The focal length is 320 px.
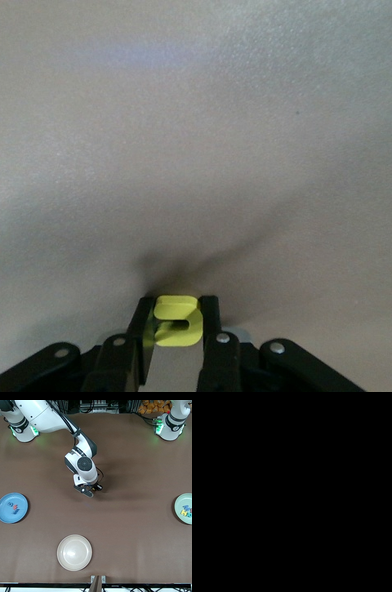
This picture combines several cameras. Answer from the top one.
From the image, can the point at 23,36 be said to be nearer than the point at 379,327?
Yes

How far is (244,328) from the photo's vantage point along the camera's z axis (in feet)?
0.52

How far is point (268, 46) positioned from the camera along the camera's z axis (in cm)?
13.0

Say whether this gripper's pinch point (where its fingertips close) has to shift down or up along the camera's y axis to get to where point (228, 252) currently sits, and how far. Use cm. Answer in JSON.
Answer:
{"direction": "up", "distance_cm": 3.4}

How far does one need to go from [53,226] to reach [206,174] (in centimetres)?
7.8

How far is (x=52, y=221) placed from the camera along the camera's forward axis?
5.94 inches

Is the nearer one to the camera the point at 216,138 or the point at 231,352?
the point at 231,352

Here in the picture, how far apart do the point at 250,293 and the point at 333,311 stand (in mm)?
43

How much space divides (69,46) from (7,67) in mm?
29

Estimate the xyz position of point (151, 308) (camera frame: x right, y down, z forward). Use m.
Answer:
(-0.021, 0.053, 0.149)

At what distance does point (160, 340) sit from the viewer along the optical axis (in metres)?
0.15

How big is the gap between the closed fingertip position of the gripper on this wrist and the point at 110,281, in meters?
0.04

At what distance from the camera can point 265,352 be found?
0.349 feet

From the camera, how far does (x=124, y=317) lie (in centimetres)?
16.1

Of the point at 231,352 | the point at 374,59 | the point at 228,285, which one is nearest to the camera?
the point at 231,352

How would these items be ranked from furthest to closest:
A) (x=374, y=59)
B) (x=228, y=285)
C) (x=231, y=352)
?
(x=228, y=285) > (x=374, y=59) > (x=231, y=352)

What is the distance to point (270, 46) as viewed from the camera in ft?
0.43

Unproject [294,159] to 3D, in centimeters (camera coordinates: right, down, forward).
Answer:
(4.4, -1.6, 14.0)

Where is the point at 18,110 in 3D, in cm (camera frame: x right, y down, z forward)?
(-7.9, -3.8, 14.0)

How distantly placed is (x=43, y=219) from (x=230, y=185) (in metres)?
0.09

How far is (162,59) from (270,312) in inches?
5.07

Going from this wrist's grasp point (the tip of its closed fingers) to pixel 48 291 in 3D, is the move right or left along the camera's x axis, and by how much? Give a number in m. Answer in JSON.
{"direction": "left", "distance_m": 0.065}

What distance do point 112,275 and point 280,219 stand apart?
0.09 m

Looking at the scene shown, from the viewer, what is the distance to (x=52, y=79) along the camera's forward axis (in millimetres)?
137

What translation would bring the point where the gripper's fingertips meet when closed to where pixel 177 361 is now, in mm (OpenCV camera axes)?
(-1, 26, 1)

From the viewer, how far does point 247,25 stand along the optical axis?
129 millimetres
